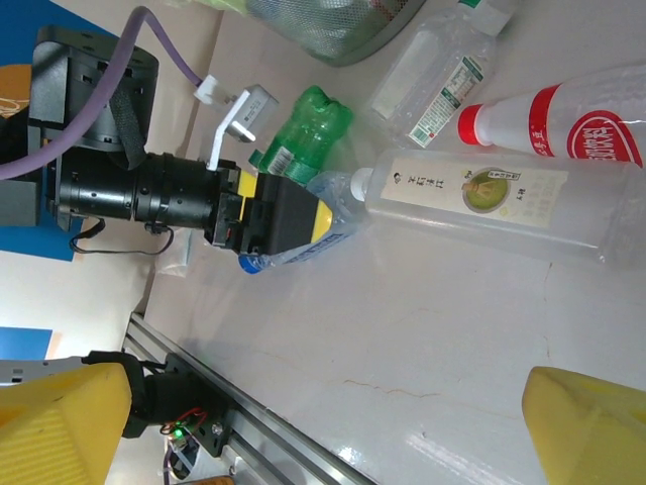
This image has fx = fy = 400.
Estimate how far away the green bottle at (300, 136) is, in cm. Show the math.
Physical span ≈ 5.8 cm
Edge pixels: (284, 124), (326, 156)
Apparent span = √((326 - 284)² + (156 - 124)²) = 53 px
Depth = focal length · physical span / apparent span = 400 · 5.8 / 53 = 43.8 cm
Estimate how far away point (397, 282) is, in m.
0.343
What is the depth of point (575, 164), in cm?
21.9
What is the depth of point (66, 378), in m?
0.084
